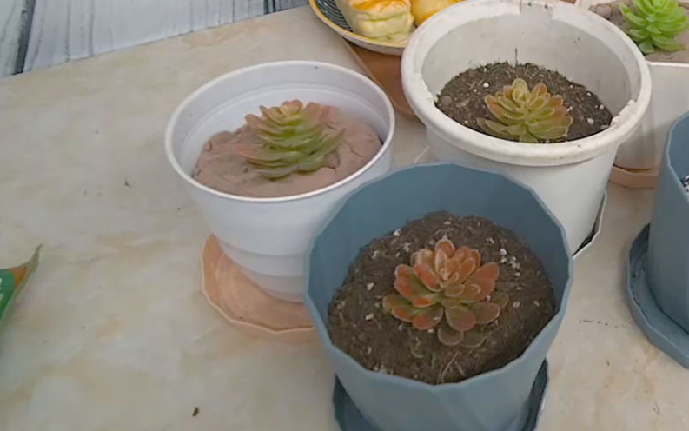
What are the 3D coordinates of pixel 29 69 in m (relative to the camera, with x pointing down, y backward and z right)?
(-0.129, -0.665, -0.270)

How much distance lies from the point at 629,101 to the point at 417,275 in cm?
16.7

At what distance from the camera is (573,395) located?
36.9 centimetres

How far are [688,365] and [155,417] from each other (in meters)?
0.34

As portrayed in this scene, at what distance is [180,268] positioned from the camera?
1.598 feet

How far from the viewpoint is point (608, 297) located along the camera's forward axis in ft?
1.33

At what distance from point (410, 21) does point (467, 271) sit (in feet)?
1.14

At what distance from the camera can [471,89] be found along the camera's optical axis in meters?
0.42

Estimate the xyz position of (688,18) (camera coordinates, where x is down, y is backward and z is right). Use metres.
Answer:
(-0.156, -0.425, 0.283)

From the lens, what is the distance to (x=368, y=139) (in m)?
0.40

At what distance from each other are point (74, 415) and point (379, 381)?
23.3cm

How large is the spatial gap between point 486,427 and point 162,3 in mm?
529

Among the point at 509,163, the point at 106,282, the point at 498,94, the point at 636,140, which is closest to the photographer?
the point at 509,163

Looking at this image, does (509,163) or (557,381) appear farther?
(557,381)

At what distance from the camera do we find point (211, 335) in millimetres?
447

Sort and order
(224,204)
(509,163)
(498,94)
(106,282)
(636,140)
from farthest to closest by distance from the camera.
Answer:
(106,282)
(636,140)
(498,94)
(224,204)
(509,163)

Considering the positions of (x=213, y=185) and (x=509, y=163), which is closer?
(x=509, y=163)

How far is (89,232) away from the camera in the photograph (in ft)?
1.71

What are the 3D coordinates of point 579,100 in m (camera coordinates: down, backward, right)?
(-0.078, -0.398, 0.169)

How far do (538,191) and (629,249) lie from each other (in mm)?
128

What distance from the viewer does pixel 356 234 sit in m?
0.35

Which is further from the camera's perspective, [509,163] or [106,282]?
[106,282]

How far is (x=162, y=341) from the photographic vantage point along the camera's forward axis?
0.45m
